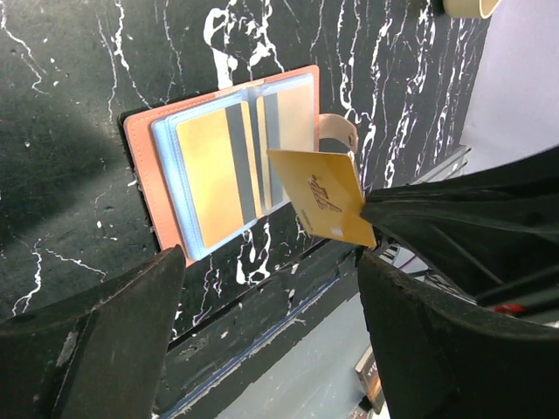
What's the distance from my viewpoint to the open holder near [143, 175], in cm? 19 centimeters
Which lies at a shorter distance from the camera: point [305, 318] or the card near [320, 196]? the card near [320, 196]
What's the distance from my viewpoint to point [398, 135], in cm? 42 centimeters
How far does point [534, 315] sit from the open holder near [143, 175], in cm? 21 centimeters
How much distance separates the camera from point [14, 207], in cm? 15 centimeters
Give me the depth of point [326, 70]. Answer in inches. 11 inches
